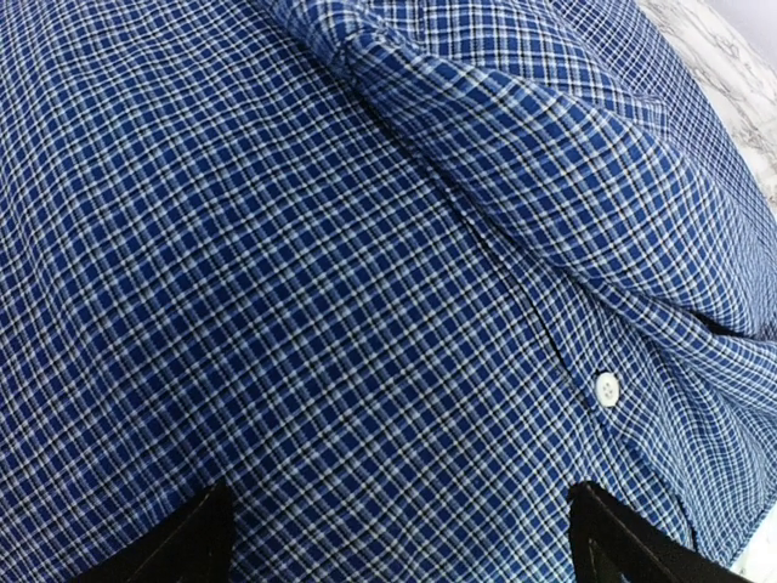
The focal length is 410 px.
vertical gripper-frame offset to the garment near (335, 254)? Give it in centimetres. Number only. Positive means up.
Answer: 5.1
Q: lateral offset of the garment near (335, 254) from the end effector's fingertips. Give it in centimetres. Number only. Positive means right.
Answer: -1.8
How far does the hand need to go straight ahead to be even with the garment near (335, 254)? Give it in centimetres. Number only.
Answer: 4.7
